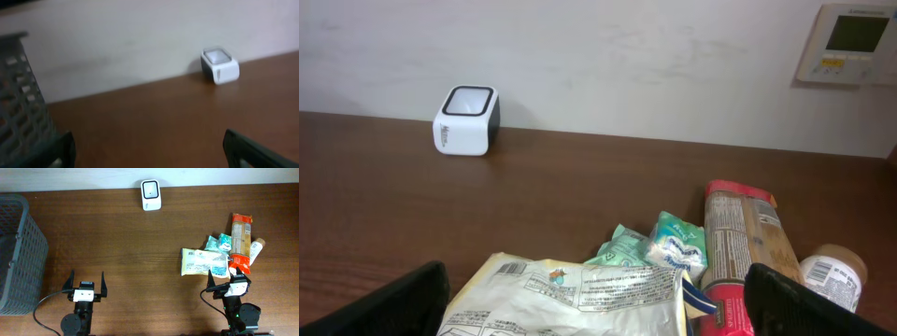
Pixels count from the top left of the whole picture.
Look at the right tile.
- the barcode at <509, 269> lateral position vs fingertips: 78 mm left.
- the barcode at <509, 269> distance along gripper axis: 137 mm.
